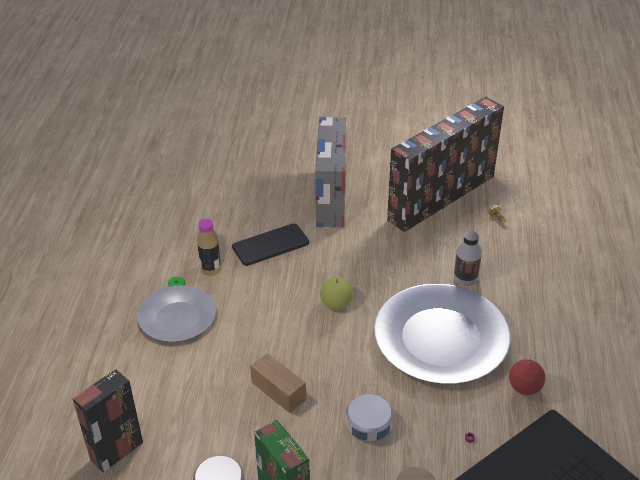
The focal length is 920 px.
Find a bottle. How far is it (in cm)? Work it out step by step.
Location: (468, 260)
Edges: (456, 257), (480, 260)
Size in the image = √((480 - 456)² + (260 - 257)²) = 24 px
Physical size ≈ 4.9 cm
Distance from the camera = focal length · physical size / size in the image = 920 · 4.9 / 24 = 187.8 cm
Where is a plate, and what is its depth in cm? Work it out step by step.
Location: (442, 333)
Edges: (375, 334), (509, 334)
Size in the image = 509 - 375 = 134 px
Physical size ≈ 26.3 cm
Distance from the camera = focal length · physical size / size in the image = 920 · 26.3 / 134 = 180.6 cm
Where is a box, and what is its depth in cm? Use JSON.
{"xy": [443, 163], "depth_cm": 202.9}
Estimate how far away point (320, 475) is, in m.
1.588
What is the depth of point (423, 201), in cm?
205.2
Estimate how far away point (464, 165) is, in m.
2.094
